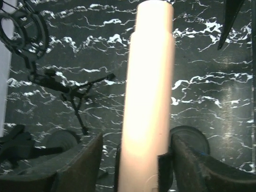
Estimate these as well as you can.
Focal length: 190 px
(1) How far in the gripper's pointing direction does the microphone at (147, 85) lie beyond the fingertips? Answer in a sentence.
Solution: The approach-axis offset between the TCP and the microphone at (147, 85) is 0.7cm.
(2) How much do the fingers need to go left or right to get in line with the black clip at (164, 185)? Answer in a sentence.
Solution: The side-to-side move that centers the gripper on the black clip at (164, 185) is 1.9cm right.
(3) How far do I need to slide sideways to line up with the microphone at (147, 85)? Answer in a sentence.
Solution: The left-right offset of the microphone at (147, 85) with respect to the end effector is 0.7cm right.
